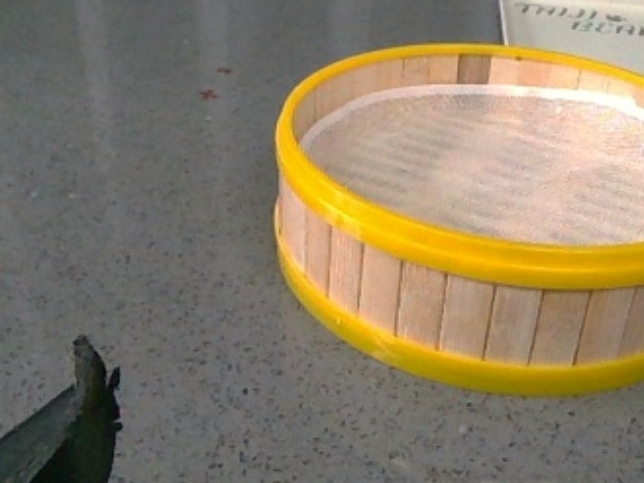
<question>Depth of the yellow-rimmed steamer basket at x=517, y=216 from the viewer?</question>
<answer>I'd estimate 36.0 cm.</answer>
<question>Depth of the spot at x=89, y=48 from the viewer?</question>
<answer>I'd estimate 61.5 cm.</answer>
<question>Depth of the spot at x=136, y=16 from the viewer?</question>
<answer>I'd estimate 68.7 cm.</answer>
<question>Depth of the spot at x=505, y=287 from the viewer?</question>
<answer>I'd estimate 27.3 cm.</answer>
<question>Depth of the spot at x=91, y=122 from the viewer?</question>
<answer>I'd estimate 49.9 cm.</answer>
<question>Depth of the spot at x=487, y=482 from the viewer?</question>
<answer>I'd estimate 26.4 cm.</answer>
